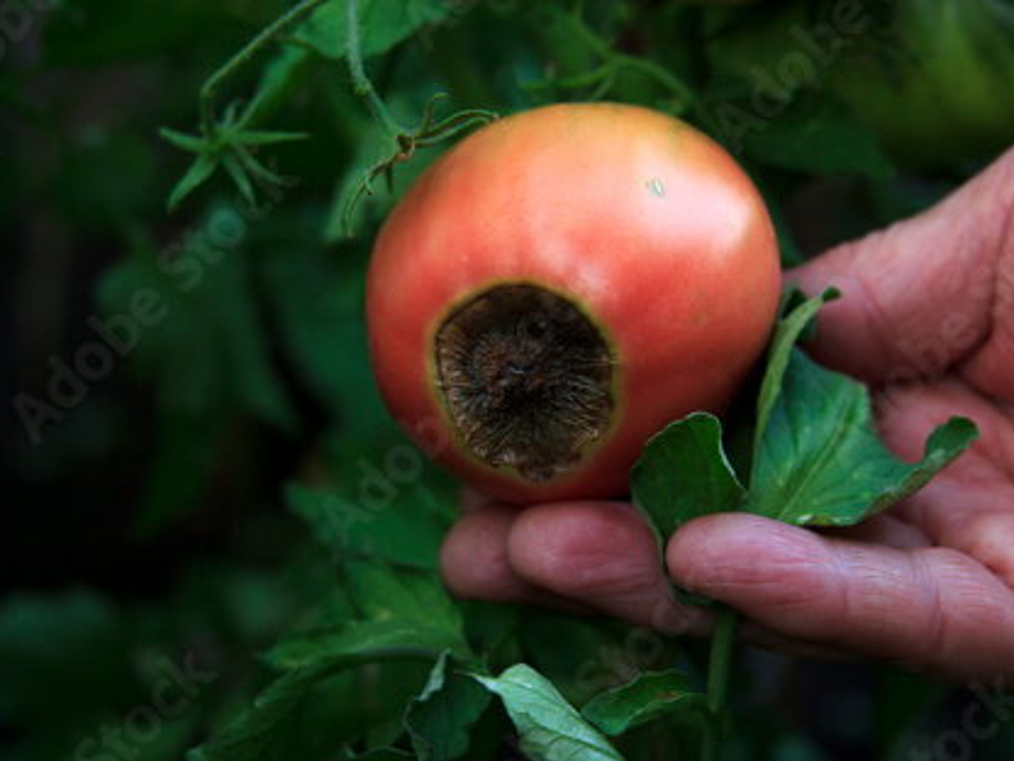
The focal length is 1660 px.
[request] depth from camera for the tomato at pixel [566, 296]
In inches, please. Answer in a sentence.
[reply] The tomato at pixel [566, 296] sits about 10.4 inches away.
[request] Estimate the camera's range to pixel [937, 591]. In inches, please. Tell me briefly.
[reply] Maybe 11.5 inches.
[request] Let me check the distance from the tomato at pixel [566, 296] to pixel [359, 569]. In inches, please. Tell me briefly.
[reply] 3.0 inches or so.
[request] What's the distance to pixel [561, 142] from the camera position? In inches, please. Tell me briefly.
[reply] Somewhere near 10.7 inches.
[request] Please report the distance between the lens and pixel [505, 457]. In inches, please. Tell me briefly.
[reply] Estimated at 11.1 inches.
